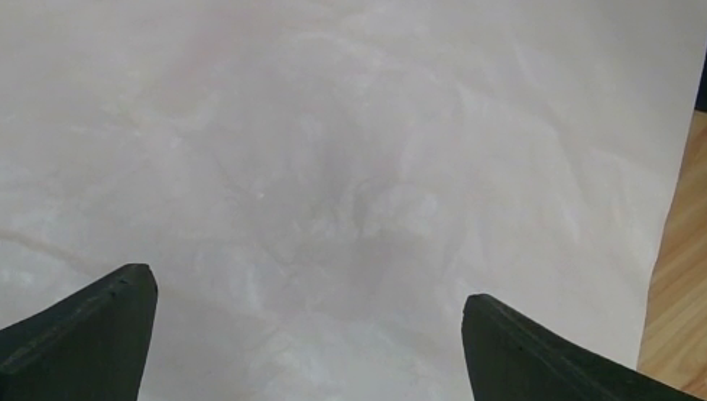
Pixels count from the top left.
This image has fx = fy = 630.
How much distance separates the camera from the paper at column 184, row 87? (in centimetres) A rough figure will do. Estimated at 28 cm.
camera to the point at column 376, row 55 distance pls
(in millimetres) Estimated at 306 mm.
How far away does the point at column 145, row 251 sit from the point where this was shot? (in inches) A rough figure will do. Looks like 10 in.
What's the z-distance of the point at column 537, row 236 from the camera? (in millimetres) 305 mm from the camera.
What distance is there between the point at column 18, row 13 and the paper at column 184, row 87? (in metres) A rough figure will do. About 0.08 m.
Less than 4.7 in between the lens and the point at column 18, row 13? no
